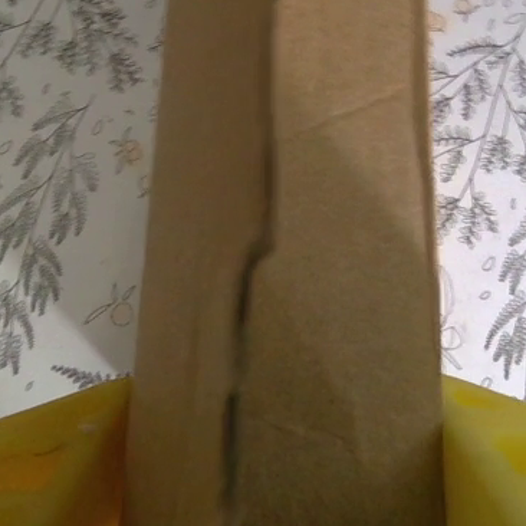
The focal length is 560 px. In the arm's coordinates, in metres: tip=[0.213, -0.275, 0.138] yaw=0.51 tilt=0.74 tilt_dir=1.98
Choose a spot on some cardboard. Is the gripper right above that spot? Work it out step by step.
Cardboard: pixel (285, 410)
Where the gripper would land: (277, 404)
Offset right in the picture ≈ -0.002 m
Offset up in the picture ≈ 0.001 m
Picture right, in the arm's axes = (cos(yaw), sin(yaw)) = (cos(0.51), sin(0.51)) = (0.873, 0.488)
Picture up, in the arm's axes = (-sin(yaw), cos(yaw)) = (-0.488, 0.873)
Move = offset right × picture right + offset up × picture up = -0.002 × (0.873, 0.488) + 0.001 × (-0.488, 0.873) = (-0.002, 0.000) m
Goal = tip + move = (0.213, -0.275) + (-0.002, 0.000) = (0.211, -0.275) m
Length of the move = √((-0.002)² + 0.000²) = 0.002 m
Lined up (within 0.02 m)? 0.002 < 0.02, so yes
